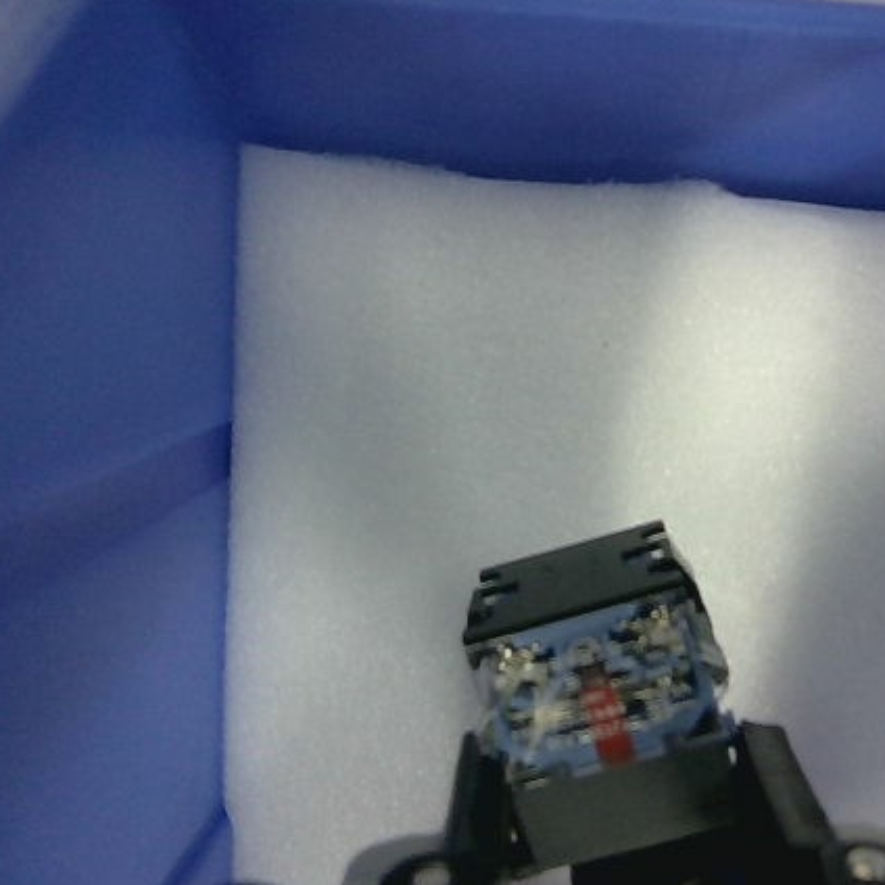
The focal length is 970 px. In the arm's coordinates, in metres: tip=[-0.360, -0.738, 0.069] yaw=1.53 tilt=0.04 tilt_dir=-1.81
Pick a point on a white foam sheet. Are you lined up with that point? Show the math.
White foam sheet: at (867, 414)
Going straight down, the gripper lands at: (620, 785)
Gap right in the picture ≈ 0.049 m
Gap up in the picture ≈ 0.058 m
Picture right, in the arm's axes = (cos(yaw), sin(yaw)) = (cos(1.53), sin(1.53)) = (0.041, 0.999)
Picture up, in the arm's axes = (-sin(yaw), cos(yaw)) = (-0.999, 0.041)
Move = gap right × picture right + gap up × picture up = 0.049 × (0.041, 0.999) + 0.058 × (-0.999, 0.041) = (-0.056, 0.051) m
Goal = tip + move = (-0.360, -0.738) + (-0.056, 0.051) = (-0.416, -0.687) m
Distance to move = √((-0.056)² + 0.051²) = 0.076 m
Lined up (within 0.02 m)? 0.076 ≥ 0.02, so no
